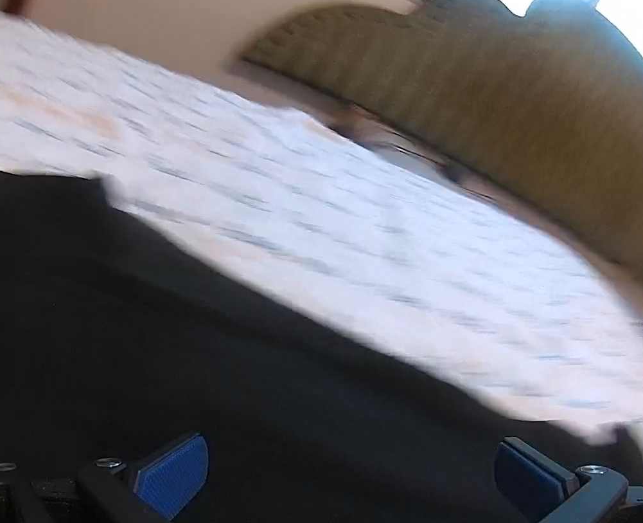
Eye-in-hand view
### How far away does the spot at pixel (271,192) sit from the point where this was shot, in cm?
41.3cm

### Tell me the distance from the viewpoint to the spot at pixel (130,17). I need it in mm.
1261mm

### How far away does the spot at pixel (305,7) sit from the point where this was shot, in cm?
132.0cm

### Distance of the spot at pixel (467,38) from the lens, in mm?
1377mm

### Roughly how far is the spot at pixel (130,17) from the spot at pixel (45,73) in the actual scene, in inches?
42.0in

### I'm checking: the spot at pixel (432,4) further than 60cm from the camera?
yep

